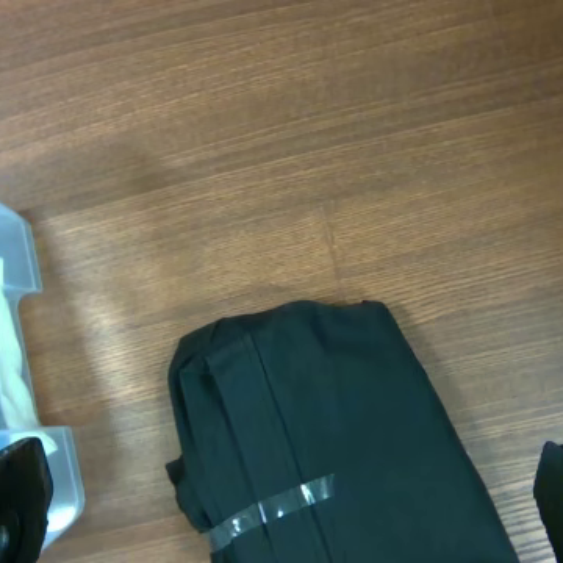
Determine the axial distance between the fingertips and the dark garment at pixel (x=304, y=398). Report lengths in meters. 0.183
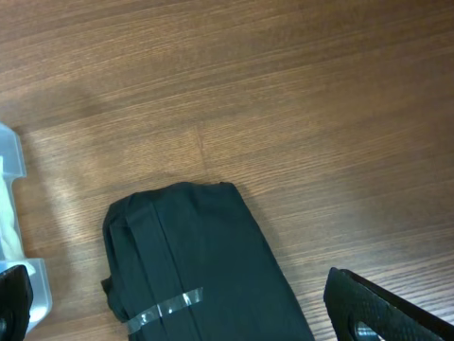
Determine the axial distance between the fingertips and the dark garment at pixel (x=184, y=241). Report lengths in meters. 0.183
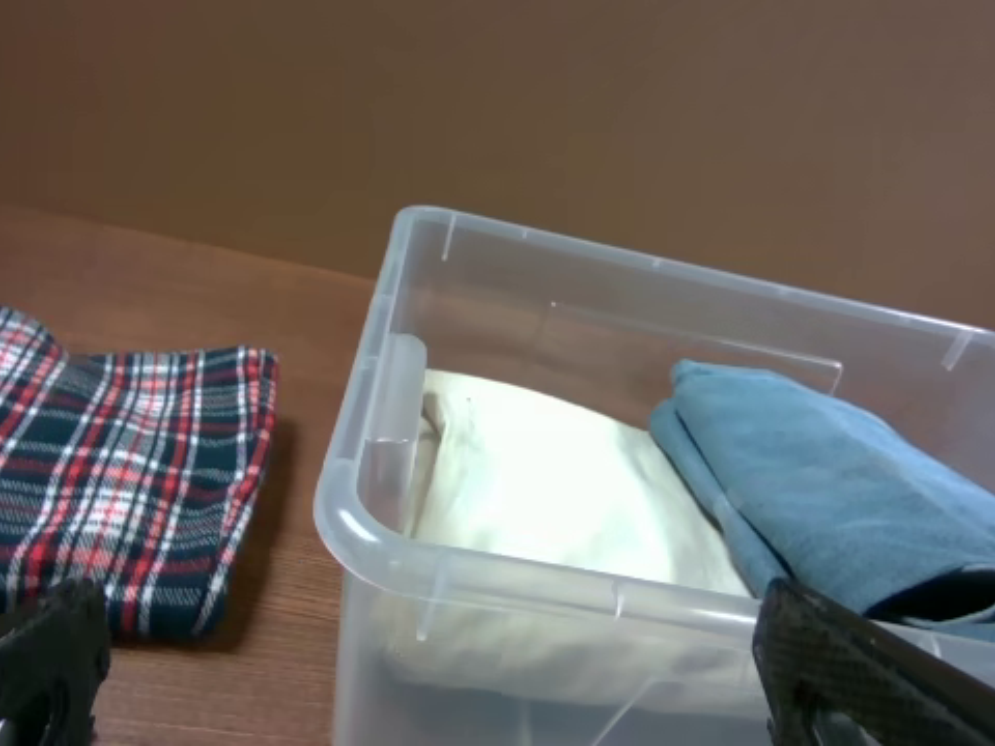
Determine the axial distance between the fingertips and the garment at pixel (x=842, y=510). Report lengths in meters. 0.155
